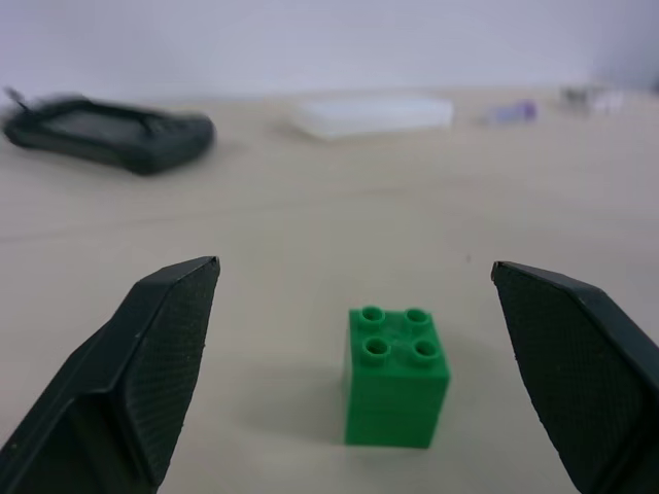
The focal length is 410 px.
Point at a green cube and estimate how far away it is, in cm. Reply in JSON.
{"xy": [396, 376], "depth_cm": 12.7}
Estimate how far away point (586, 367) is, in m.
0.067
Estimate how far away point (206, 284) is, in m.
0.092
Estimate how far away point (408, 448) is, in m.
0.141
